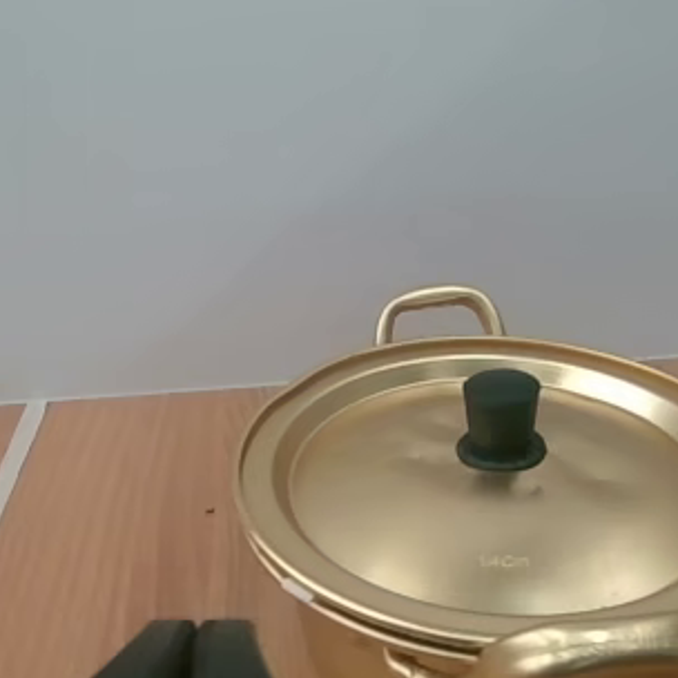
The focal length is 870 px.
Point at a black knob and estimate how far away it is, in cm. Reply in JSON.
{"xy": [500, 420], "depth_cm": 26.1}
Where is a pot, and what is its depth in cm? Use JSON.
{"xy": [520, 578], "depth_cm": 23.2}
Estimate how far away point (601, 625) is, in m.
0.188
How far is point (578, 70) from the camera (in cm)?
40.7
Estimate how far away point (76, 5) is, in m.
0.389
